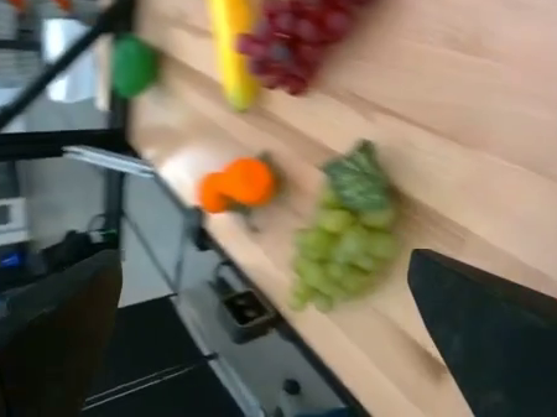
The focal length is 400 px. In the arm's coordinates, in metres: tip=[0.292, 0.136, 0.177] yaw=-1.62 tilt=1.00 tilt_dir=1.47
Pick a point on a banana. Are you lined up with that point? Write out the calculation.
Banana: at (228, 16)
Where the gripper would land if lowered straight down: (551, 173)
Offset right in the picture ≈ -0.265 m
Offset up in the picture ≈ 0.096 m
Picture right, in the arm's axes = (cos(yaw), sin(yaw)) = (cos(-1.62), sin(-1.62)) = (-0.049, -0.999)
Picture up, in the arm's axes = (-sin(yaw), cos(yaw)) = (0.999, -0.049)
Move = offset right · picture right + offset up · picture up = -0.265 · (-0.049, -0.999) + 0.096 · (0.999, -0.049) = (0.109, 0.260) m
New position = tip + move = (0.292, 0.136) + (0.109, 0.260) = (0.401, 0.396) m
Length of the move = √(0.109² + 0.260²) = 0.282 m
Lined up (within 0.02 m)? 0.282 ≥ 0.02, so no
